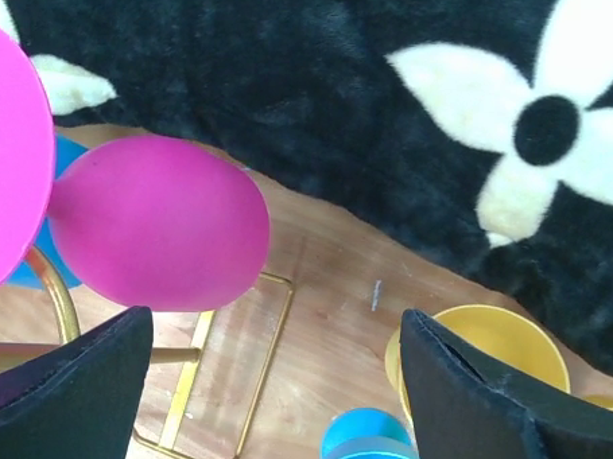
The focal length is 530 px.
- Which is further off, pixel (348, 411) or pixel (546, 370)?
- pixel (348, 411)
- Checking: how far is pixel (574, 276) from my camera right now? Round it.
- about 30 centimetres
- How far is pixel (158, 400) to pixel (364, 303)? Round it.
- about 19 centimetres
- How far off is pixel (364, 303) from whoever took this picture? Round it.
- about 44 centimetres
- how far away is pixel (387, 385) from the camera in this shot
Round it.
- about 43 centimetres
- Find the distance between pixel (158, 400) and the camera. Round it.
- about 44 centimetres
